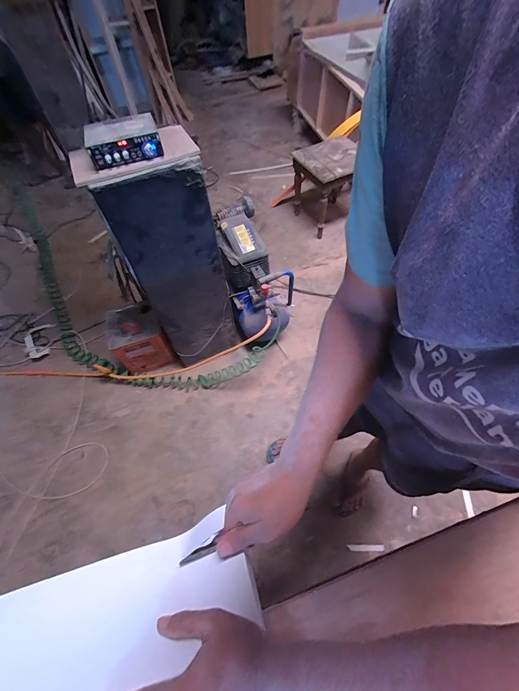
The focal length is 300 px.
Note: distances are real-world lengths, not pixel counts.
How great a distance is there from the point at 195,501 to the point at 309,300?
3.988 ft

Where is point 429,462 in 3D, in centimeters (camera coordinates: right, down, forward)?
(27.1, 18.6, 48.1)

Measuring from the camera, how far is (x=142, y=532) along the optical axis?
1.152 m

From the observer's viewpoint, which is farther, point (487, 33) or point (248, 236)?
point (248, 236)

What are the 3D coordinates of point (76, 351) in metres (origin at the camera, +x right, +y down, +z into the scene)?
(-1.011, 0.033, 1.665)

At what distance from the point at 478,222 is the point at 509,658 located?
10.34 inches

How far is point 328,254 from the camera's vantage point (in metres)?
2.079

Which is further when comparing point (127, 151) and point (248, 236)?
point (248, 236)

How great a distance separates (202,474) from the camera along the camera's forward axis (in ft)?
4.200

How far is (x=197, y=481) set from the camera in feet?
4.149

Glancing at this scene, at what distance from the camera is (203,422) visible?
1.414m

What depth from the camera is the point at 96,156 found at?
0.761m

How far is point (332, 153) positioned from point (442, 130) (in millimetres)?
1931

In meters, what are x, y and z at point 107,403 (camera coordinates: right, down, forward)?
(-0.752, 0.286, 1.497)

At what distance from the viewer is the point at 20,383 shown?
1561 millimetres

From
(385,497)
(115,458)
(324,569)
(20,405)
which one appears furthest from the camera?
(20,405)

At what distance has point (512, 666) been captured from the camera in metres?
0.179

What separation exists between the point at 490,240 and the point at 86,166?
0.939 meters

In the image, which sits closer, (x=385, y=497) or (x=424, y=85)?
(x=424, y=85)

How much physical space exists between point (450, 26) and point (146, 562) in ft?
1.808

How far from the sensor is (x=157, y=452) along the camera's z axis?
4.417 feet

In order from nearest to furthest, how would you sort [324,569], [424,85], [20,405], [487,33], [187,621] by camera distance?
[487,33] < [424,85] < [187,621] < [324,569] < [20,405]

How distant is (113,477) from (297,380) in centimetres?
92.1
